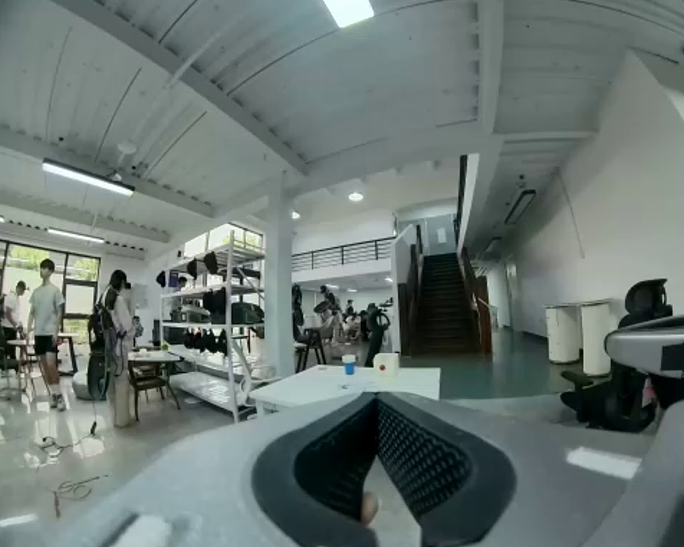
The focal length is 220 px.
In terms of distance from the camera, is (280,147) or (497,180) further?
(497,180)

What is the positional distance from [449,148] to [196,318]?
3755 millimetres

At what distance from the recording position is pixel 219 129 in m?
1.830

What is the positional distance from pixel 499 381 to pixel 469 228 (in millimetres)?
3060

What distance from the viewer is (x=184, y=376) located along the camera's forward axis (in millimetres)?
2893

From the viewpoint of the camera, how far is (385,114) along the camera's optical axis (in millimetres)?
1742

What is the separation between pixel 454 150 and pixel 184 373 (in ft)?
16.007

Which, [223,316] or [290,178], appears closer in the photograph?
[223,316]

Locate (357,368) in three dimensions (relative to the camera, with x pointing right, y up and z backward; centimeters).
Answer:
(8.3, -57.5, -124.1)

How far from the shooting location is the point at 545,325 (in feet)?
9.420

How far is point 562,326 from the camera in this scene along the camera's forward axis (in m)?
1.741

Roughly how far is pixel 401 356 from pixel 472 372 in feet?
4.574

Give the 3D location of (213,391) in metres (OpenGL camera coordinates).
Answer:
(-1.680, -1.466, -2.391)

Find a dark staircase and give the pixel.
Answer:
[441, 306]

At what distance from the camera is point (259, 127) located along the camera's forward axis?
70.65 inches

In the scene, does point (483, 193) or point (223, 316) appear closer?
point (223, 316)

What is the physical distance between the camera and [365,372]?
3.742 feet

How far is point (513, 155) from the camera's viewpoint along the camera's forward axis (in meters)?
1.979
